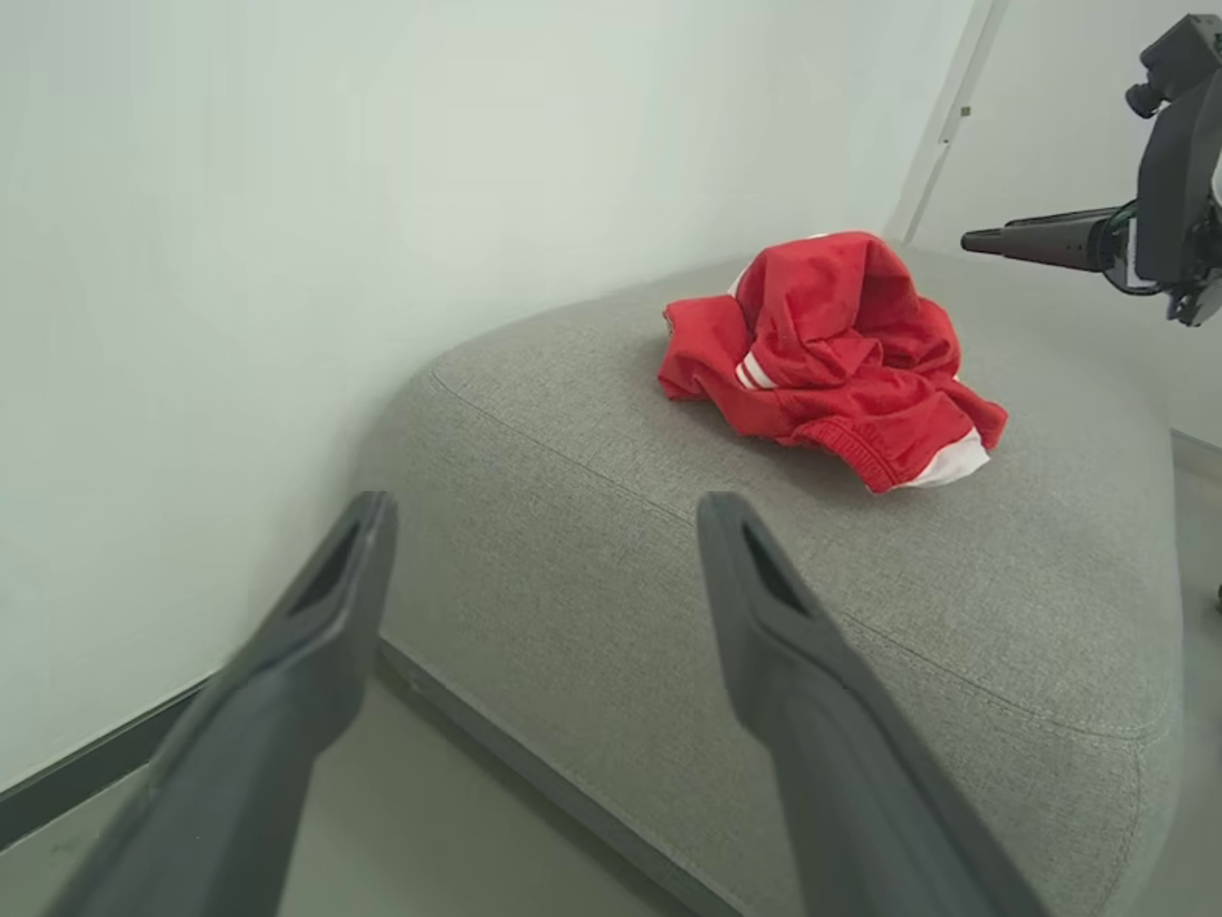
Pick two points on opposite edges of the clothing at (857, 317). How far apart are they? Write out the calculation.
True size ≈ 13.1 cm
Edge pixels: (802, 444), (888, 247)
Size in the image = √((888 - 802)² + (444 - 247)²) = 215 px
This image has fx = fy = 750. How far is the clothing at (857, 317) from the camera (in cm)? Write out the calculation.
Distance from the camera = focal length × true size / size in the image = 750 × 13.1 / 215 = 45.7 cm
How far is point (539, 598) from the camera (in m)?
0.494
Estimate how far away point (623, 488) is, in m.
0.465
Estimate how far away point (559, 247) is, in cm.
76.0
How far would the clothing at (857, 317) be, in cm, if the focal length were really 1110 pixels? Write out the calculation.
Distance from the camera = focal length × true size / size in the image = 1110 × 13.1 / 215 = 67.6 cm
